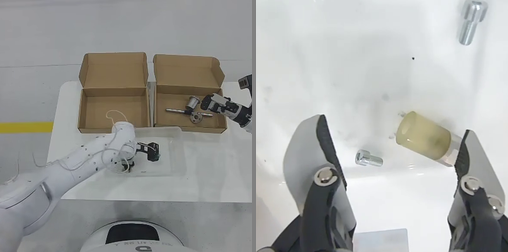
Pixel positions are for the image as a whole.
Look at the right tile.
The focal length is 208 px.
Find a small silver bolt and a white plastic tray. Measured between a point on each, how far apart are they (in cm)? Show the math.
Small silver bolt: at (368, 158), depth ≈ 16.8 cm
White plastic tray: at (258, 9), depth ≈ 10.7 cm
Offset across the image ≈ 10.0 cm
Depth offset = 16.8 - 10.7 = 6.1 cm
Total distance = √(offset across the image² + depth offset²) = √(10.0² + 6.1²) = 11.7 cm
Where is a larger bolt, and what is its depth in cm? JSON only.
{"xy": [471, 21], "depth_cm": 11.2}
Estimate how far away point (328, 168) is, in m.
0.097
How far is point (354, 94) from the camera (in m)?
0.139
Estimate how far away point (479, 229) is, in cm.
7.3
